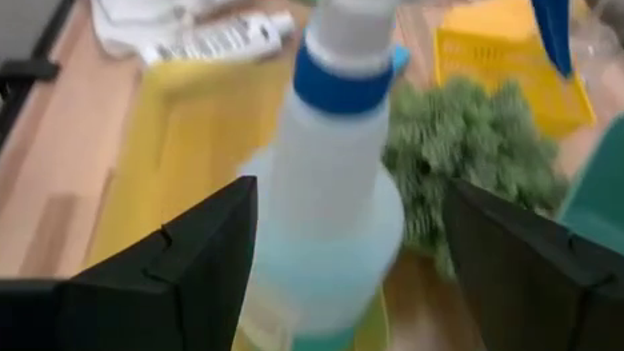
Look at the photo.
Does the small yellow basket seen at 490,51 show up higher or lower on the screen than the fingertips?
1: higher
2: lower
1: higher

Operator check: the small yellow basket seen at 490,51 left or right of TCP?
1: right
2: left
1: right

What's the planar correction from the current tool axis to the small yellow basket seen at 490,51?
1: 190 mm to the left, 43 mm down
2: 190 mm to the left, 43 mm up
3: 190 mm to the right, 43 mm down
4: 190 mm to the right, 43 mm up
3: 190 mm to the right, 43 mm down

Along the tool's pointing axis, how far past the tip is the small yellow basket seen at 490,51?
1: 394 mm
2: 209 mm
1: 394 mm

